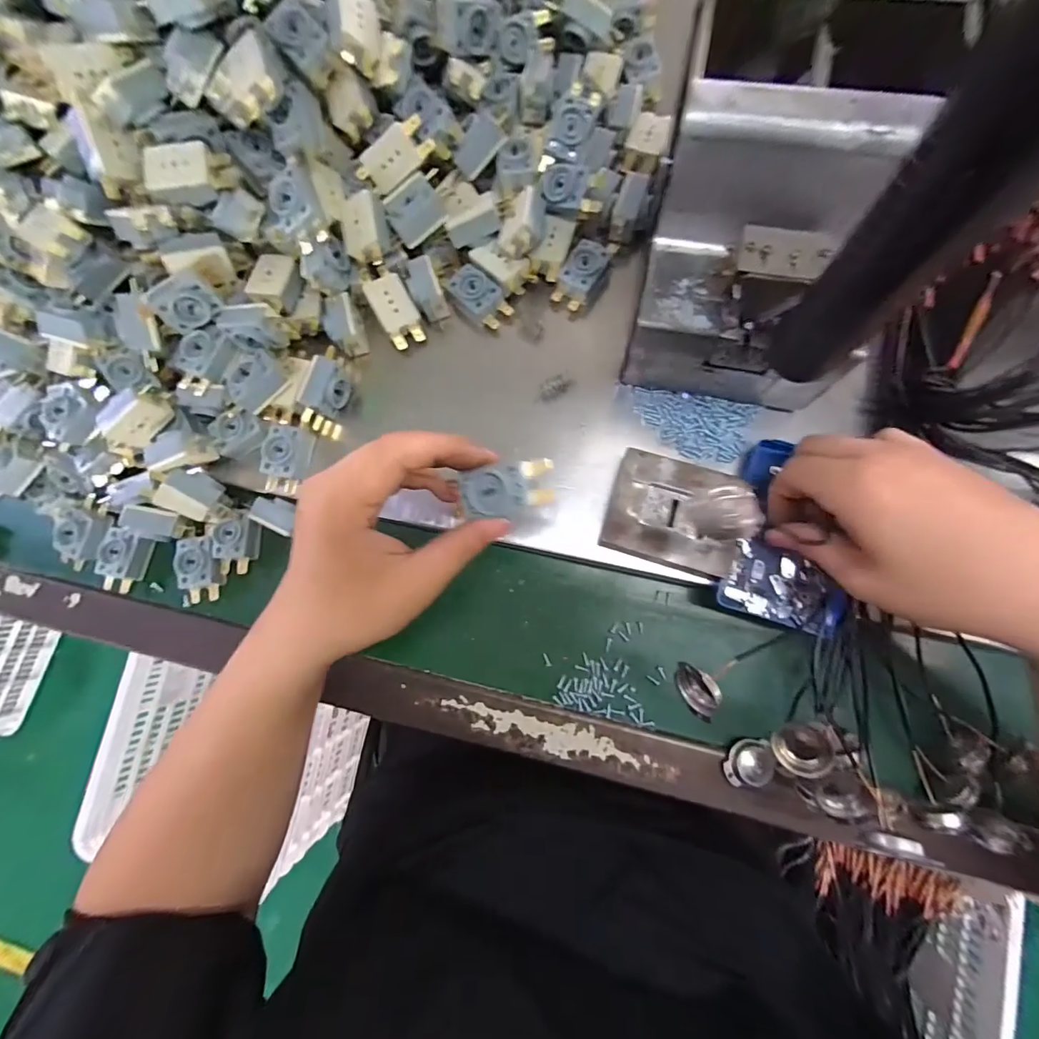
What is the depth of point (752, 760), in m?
0.292
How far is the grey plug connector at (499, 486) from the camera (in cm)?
23.5
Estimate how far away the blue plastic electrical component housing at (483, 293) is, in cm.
34.8
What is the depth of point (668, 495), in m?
0.289
